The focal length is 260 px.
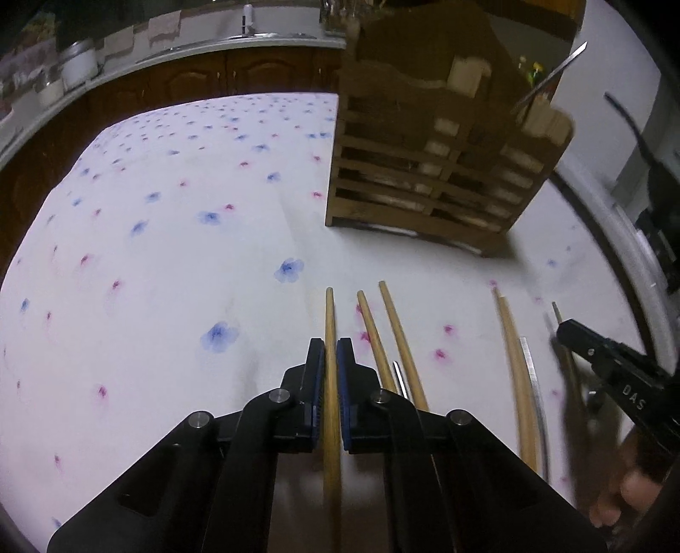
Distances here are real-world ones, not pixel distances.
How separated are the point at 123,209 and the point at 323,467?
0.245 m

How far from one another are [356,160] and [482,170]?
0.079 meters

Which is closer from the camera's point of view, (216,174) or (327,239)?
(327,239)

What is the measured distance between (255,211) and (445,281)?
14.7 cm

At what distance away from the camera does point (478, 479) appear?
0.042 metres

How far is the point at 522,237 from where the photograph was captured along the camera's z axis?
0.215 meters

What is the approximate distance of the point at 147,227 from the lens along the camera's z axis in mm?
167

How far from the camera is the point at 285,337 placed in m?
0.136

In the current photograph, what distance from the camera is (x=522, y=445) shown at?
0.350ft

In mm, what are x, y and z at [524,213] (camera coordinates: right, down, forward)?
(236, -79, 242)

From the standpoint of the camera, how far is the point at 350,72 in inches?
3.81

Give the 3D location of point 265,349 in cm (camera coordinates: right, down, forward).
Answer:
(-3.2, 3.7, 13.1)

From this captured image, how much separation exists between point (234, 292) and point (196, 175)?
13.6 centimetres

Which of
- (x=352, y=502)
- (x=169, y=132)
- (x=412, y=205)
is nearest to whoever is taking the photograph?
(x=352, y=502)

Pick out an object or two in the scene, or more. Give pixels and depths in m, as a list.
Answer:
- single wooden chopstick (329,315): 0.143 m
- desk (148,264): 0.149 m
- flat metal handle (531,374): 0.136 m

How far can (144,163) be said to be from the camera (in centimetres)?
21.5

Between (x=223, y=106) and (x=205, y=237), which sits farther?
(x=223, y=106)

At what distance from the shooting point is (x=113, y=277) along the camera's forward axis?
5.47 inches
